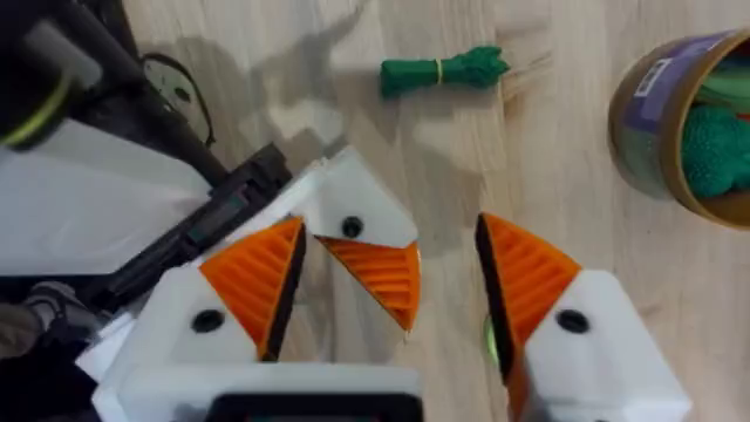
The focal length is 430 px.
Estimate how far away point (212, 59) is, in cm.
34.9
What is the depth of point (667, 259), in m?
0.408
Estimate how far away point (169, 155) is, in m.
0.197
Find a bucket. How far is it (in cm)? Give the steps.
Position in the image: (658, 89)
Opposite edges: (679, 39), (679, 203)
Size in the image = 203 − 39 = 164 px
Physical size ≈ 12.6 cm
Depth = focal length × physical size / size in the image = 430 × 12.6 / 164 = 33.0 cm
